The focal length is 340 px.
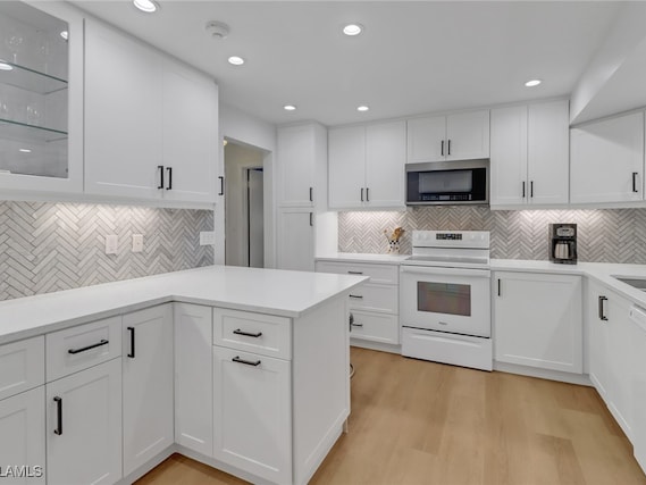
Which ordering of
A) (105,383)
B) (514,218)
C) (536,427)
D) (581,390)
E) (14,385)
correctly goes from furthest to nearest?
1. (514,218)
2. (581,390)
3. (536,427)
4. (105,383)
5. (14,385)

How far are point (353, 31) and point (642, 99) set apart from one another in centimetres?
206

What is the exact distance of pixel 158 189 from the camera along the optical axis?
214cm

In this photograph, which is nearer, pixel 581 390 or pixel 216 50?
pixel 216 50

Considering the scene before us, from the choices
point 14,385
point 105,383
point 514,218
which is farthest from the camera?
point 514,218

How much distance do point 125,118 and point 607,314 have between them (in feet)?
10.5

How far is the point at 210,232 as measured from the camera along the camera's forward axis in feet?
9.41

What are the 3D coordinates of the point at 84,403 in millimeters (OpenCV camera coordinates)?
(-1003, 679, 1432)

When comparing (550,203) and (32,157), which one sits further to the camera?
(550,203)

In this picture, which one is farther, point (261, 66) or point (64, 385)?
point (261, 66)

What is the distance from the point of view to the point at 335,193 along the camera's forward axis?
12.8 ft

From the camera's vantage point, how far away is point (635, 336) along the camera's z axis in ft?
5.66

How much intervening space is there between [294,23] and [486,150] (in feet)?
7.20

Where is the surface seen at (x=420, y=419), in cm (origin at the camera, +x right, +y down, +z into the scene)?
(64, 116, 221)

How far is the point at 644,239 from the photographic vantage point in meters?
2.87

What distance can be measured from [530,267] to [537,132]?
4.03 ft

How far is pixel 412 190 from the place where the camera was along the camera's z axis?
3.49 metres

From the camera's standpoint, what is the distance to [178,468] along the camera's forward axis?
5.84 feet

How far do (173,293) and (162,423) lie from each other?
2.20 feet

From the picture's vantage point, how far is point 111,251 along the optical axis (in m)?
2.14

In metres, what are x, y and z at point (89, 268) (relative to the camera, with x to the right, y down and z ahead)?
(-1.40, 0.16, 2.04)

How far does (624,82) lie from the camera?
2.01 metres

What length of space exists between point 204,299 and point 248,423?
0.62 m
